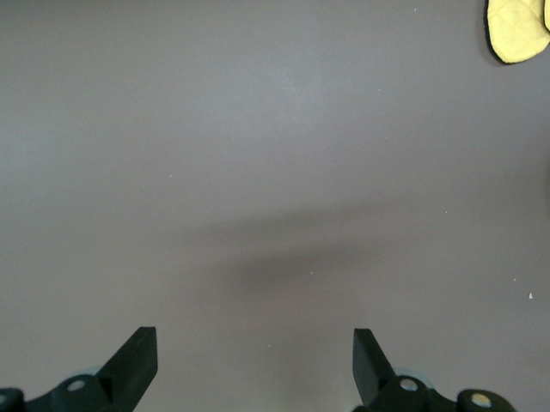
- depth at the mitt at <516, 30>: 49.3 cm
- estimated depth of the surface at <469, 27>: 50.9 cm
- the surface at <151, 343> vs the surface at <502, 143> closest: The surface at <151, 343>
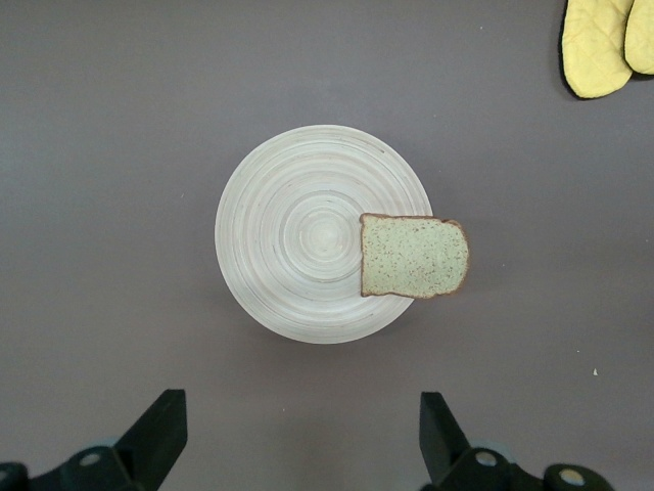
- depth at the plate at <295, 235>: 56.1 cm
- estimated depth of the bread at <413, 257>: 52.0 cm
